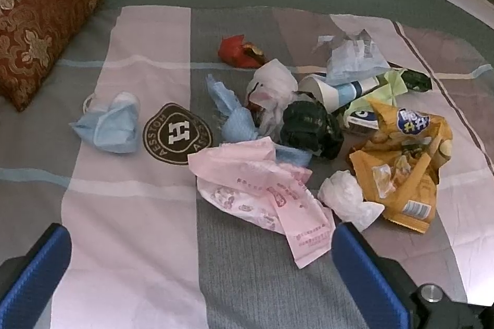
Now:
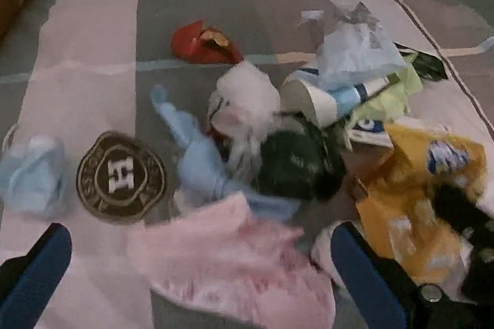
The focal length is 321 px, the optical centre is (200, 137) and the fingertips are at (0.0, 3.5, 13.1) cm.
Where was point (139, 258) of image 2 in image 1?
[189, 186]
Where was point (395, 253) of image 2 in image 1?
[379, 191]
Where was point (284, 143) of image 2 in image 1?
[299, 108]
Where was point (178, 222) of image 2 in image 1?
[224, 148]
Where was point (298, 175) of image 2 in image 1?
[308, 128]
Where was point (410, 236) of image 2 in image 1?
[390, 179]
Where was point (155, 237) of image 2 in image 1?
[207, 156]
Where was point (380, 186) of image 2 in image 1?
[368, 146]
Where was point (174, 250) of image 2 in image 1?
[220, 167]
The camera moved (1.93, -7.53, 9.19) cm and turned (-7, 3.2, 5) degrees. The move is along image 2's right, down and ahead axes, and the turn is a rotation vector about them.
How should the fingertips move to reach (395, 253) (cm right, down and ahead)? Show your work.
Match in image 1: (379, 191)
Lens distortion: too large to triangulate
Depth by eye ≈ 17.7 cm
Right of the camera ≈ 13.2 cm
Down from the camera ≈ 7.9 cm
From the fingertips = (right, down, depth) - fingertips = (13.2, 7.9, 17.7) - (0.0, 3.5, 13.1) = (13.2, 4.4, 4.6) cm
Between the fingers? no
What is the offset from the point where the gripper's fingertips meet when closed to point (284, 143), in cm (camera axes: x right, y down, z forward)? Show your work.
Match in image 1: (299, 108)
Lens distortion: small
With the camera's turn undone = (299, 108) rotated by (7, -3.2, -5) degrees = (277, 61)
Disparity in y = 61 - 143 = -82 px
Pixels from centre = 61 - 137 = -76 px
Depth = (focal length · move down - pixels from centre · move ahead) / disparity = (321 · (-7.53) - (-76) · 9.19) / (-82) = (-2417.13 - (-698.44)) / (-82) = -1718.69 / (-82) = 21.0 cm
Right of the camera = (x - centre x) · depth / focal length = (284 - 200) · 21.0 / 321 = 5.5 cm
Down from the camera = (y - centre y) · depth / focal length = (143 - 137) · 21.0 / 321 = 0.4 cm
From the fingertips = (right, down, depth) - fingertips = (5.5, 0.4, 21.0) - (0.0, 3.5, 13.1) = (5.5, -3.1, 7.9) cm
Between the fingers? no
